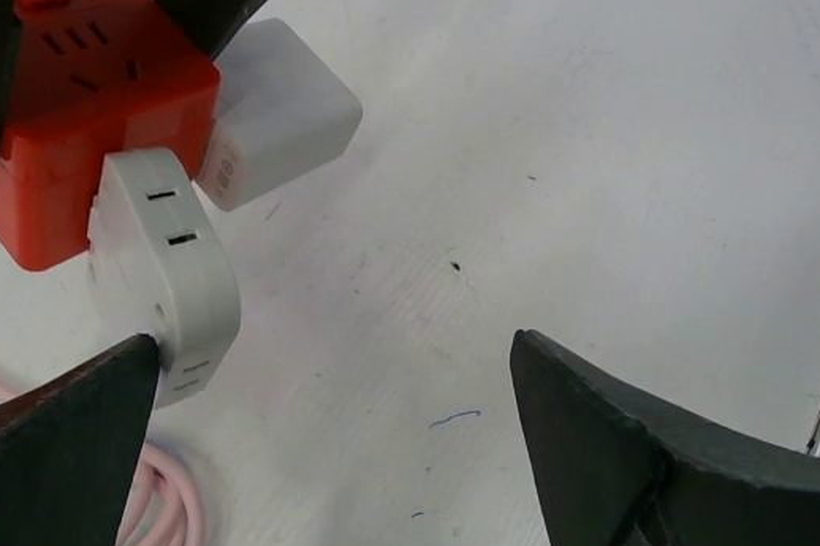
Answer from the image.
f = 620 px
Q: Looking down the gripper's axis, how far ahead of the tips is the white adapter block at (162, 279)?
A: about 0.006 m
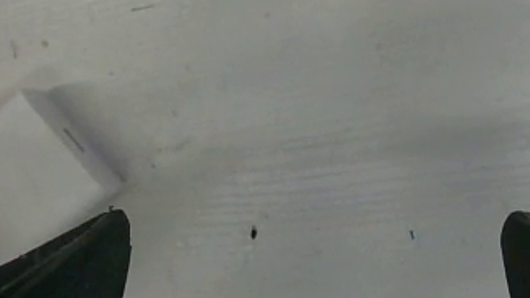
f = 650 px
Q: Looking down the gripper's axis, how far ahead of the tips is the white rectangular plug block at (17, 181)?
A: about 0.068 m
